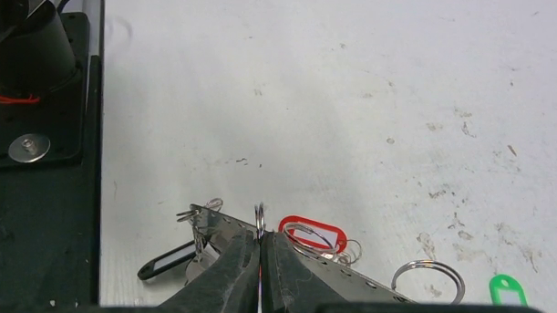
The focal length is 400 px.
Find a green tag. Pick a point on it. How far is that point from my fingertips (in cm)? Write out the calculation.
Where the fingertips would meet: at (259, 241), depth ≈ 14.9 cm
Green tag: at (508, 294), depth ≈ 26.5 cm
Ahead = object depth − fingertip depth = 26.5 − 14.9 = 11.6 cm
Right of the fingertips ≈ 16.6 cm
Down from the fingertips ≈ 5.0 cm
Distance = √(ahead² + right² + down²) = √(11.6² + 16.6² + 5.0²) = 20.9 cm
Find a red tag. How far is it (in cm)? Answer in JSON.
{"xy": [331, 232], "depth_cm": 28.3}
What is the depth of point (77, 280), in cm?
25.3
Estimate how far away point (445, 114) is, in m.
0.37
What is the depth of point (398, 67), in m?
0.40
